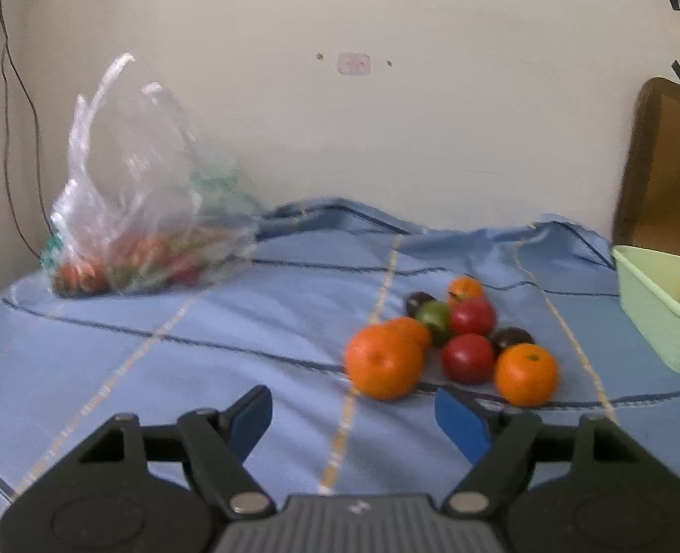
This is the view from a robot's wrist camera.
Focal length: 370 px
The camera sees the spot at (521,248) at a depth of 39.3 centimetres.
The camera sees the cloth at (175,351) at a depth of 23.2 centimetres.
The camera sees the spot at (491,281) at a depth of 32.9 centimetres.
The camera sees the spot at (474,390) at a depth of 19.3 centimetres.
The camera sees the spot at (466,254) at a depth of 38.9 centimetres.
